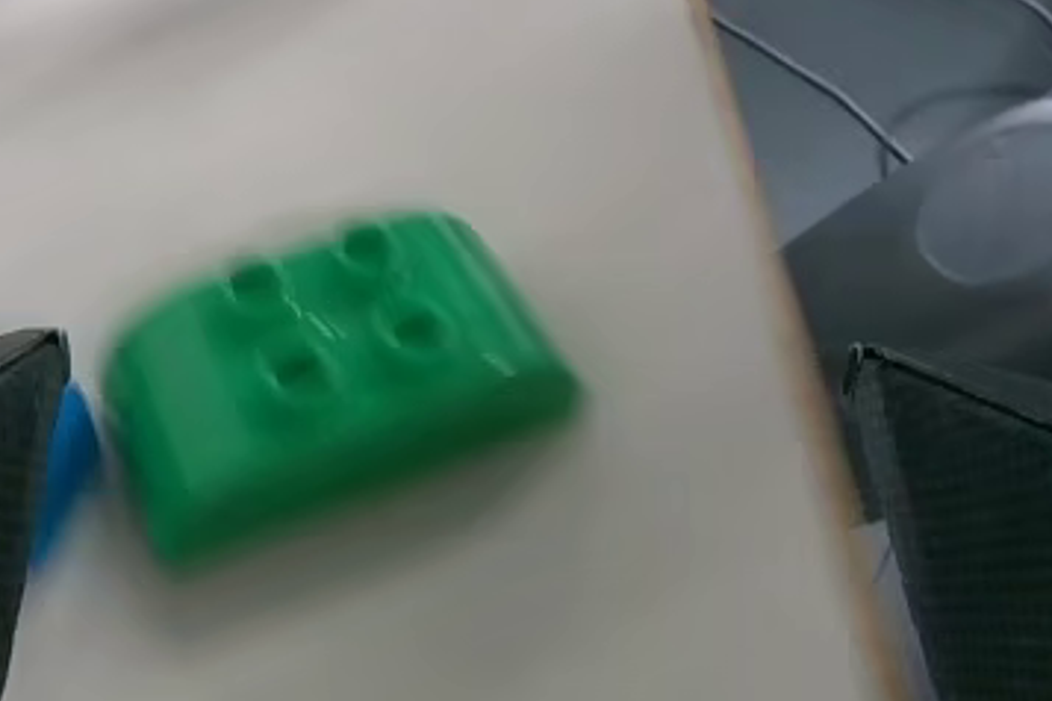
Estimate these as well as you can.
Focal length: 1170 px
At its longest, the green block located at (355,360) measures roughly 5.7cm.
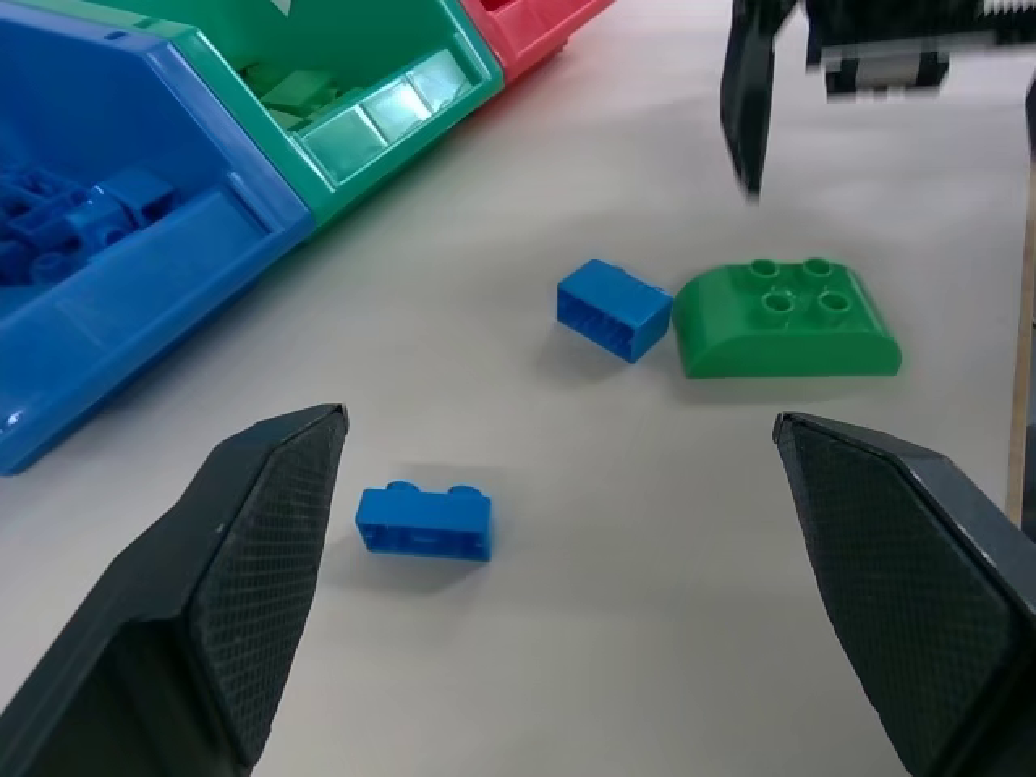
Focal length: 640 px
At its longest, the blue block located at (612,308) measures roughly 3.6cm.
